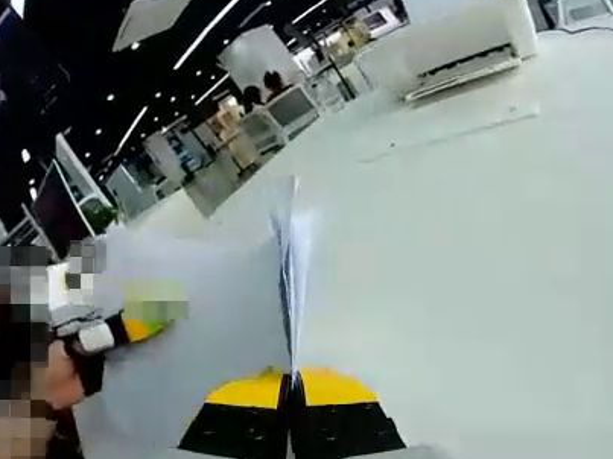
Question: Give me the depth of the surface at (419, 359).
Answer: 16.9 centimetres or so.

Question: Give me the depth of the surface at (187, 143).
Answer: 522.6 centimetres or so.

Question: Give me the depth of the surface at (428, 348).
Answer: 17.2 centimetres or so.

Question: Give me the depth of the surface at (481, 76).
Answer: 52.7 centimetres or so.

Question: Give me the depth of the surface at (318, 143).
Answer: 79.6 centimetres or so.

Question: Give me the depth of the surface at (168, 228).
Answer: 198.6 centimetres or so.

